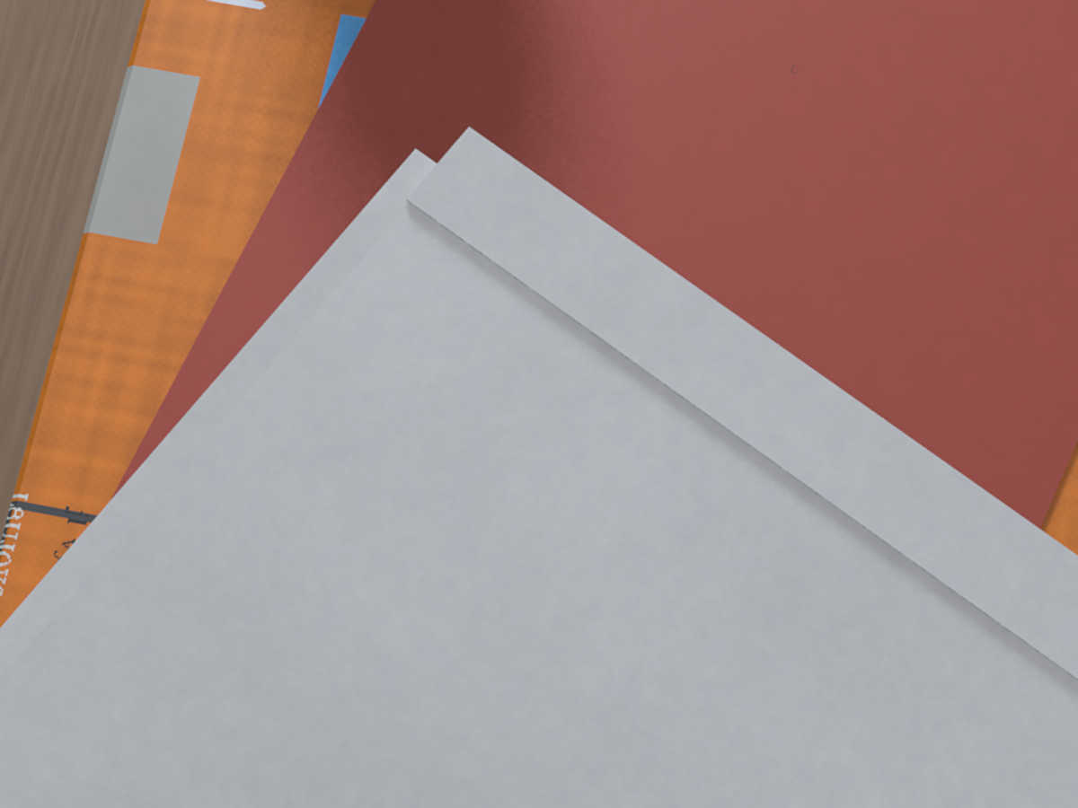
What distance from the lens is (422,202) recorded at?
40.2cm

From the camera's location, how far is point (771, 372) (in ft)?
1.29

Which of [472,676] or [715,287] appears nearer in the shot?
[472,676]

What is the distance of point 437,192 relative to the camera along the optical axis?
40.3 cm

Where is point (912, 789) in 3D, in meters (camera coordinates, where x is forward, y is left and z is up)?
(0.377, -0.042, -0.044)

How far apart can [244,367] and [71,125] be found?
1627mm

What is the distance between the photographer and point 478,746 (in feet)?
1.24

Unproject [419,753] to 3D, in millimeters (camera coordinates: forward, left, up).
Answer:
(379, 14, -40)

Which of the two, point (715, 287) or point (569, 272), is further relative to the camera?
point (715, 287)

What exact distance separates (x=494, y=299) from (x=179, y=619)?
5.4 centimetres

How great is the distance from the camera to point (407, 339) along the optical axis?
0.40 metres

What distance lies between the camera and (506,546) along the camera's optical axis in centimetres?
38.7

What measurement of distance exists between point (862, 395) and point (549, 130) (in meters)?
0.12

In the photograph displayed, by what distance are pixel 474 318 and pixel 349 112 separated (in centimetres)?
56.8

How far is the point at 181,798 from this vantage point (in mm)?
377

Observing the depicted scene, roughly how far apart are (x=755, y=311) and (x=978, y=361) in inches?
2.52

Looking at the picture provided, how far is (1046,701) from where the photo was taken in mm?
380

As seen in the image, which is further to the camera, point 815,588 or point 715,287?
point 715,287

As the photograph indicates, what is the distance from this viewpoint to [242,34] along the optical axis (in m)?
0.97

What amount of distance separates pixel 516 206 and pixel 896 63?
0.57 metres

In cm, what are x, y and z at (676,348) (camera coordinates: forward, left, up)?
(39.5, -1.6, 0.7)
